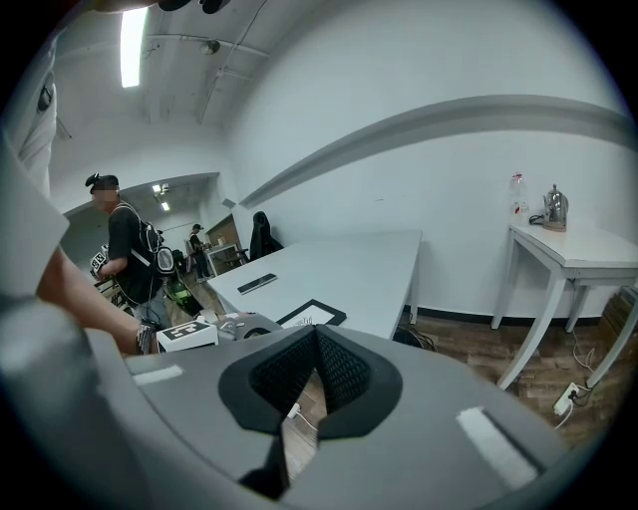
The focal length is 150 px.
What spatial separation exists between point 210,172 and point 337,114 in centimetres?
233.2

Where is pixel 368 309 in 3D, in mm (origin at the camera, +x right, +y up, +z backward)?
(112, -131, -324)

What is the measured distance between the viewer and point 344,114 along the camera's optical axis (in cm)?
81.5

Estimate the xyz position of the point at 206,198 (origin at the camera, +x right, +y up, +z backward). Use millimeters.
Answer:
(-3496, 1665, -3864)

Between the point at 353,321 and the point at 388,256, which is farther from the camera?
the point at 388,256

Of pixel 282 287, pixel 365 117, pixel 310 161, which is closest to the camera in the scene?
pixel 282 287

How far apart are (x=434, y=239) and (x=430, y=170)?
450mm

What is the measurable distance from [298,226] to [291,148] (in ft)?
2.735

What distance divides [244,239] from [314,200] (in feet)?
6.050

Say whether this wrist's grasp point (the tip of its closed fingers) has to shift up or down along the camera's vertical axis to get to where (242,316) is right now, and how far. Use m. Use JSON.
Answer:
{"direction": "down", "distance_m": 0.049}

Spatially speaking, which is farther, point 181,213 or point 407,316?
point 181,213

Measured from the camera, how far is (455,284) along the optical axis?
84.1 centimetres

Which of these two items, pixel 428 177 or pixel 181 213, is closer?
pixel 428 177

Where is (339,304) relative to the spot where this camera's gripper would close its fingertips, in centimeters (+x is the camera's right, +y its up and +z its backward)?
(5.7, -7.9, -26.0)

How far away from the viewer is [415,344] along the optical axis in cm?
84.0

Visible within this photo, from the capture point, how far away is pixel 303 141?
1114 millimetres

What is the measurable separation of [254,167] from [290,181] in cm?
61.9

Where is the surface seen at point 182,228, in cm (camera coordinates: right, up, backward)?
(-520.6, 90.7, -451.2)

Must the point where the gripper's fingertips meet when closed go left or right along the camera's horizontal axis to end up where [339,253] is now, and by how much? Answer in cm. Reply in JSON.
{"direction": "right", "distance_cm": 10.9}

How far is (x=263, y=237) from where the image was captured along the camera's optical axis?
1778 mm

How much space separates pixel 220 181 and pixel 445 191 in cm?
305.3

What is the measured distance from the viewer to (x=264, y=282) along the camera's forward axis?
57.8 cm

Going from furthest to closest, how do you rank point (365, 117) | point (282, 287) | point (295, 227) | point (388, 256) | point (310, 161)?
point (295, 227), point (310, 161), point (365, 117), point (388, 256), point (282, 287)

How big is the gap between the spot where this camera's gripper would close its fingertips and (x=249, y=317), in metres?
0.160

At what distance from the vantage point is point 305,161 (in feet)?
4.111

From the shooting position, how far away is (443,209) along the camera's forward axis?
2.544 ft

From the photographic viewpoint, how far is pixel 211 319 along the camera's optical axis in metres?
0.183
